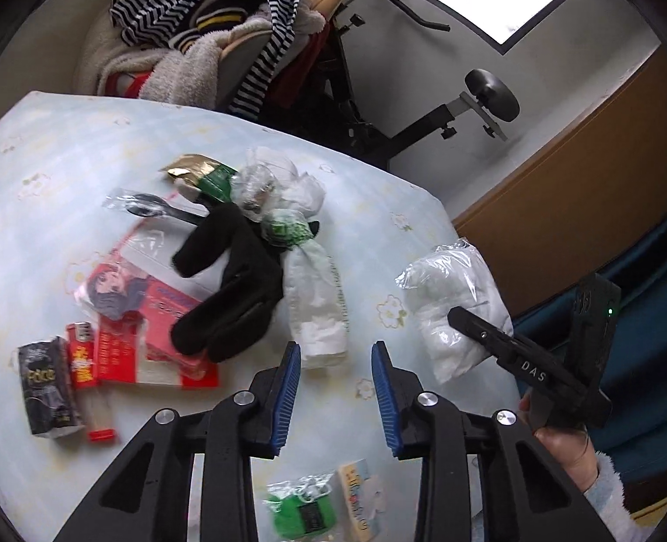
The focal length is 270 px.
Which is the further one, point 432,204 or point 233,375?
point 432,204

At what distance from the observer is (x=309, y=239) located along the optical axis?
0.21 m

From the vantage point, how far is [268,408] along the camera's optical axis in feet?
0.23

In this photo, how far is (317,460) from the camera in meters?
0.17

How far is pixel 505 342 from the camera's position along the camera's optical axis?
0.17 meters

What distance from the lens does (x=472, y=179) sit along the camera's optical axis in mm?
951

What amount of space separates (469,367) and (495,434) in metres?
0.17

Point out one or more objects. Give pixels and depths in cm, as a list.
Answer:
- knotted white bag [314, 303]: 19.8 cm

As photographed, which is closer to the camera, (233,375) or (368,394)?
(233,375)

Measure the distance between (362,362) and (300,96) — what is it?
2.889ft

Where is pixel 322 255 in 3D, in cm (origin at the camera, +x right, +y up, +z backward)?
(-0.8, 1.2, -20.4)

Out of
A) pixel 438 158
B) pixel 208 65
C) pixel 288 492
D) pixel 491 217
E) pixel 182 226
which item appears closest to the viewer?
pixel 288 492

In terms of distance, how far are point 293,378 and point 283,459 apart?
0.406 feet

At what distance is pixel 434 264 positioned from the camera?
0.725 ft

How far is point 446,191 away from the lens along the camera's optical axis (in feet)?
3.46

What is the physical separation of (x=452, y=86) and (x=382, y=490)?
46.36 inches

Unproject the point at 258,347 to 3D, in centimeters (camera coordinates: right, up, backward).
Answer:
(-5.9, -6.0, -20.0)

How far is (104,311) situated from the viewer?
0.12 meters
